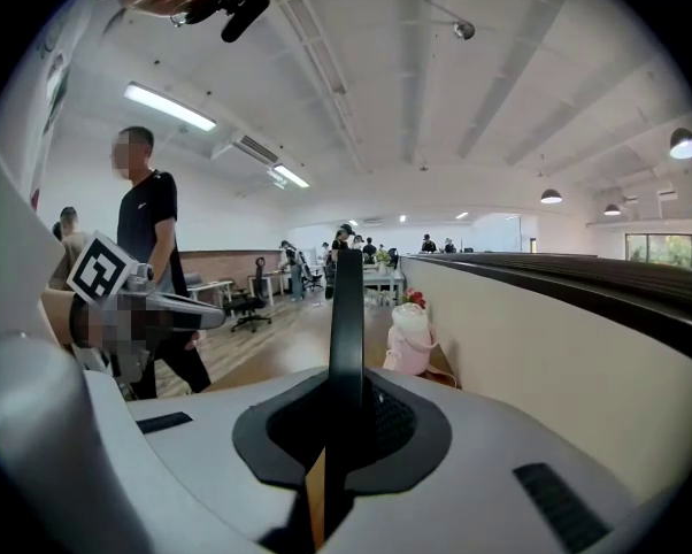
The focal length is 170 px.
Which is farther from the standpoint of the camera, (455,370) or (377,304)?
(377,304)

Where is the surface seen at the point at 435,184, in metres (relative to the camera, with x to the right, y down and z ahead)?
(2.365, -2.478, 4.001)

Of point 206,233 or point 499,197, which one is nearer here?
point 206,233

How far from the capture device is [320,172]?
14.168 ft

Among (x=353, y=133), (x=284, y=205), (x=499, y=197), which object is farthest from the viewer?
(x=284, y=205)

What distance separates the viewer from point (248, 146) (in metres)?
2.13

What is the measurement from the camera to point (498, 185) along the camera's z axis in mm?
3362

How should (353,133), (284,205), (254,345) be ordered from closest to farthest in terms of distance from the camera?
(254,345) < (353,133) < (284,205)

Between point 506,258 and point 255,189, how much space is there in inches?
186.87

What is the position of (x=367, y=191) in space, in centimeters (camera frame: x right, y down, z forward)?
(59.9, -243.7, 461.0)

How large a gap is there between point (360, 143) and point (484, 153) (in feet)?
9.92

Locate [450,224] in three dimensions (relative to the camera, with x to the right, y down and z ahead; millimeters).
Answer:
(3095, -1571, 4595)

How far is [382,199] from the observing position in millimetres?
4569

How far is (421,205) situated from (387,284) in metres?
3.44

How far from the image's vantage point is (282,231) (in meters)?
5.29

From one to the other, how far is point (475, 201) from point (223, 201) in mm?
6227

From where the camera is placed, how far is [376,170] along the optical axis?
4.37 m

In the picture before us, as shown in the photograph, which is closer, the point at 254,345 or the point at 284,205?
the point at 254,345

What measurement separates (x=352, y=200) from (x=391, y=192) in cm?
112.8

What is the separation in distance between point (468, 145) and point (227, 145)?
4.77 m

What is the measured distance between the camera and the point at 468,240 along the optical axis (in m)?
4.45

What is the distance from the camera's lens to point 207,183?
2.84m

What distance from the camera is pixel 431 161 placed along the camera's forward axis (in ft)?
11.82
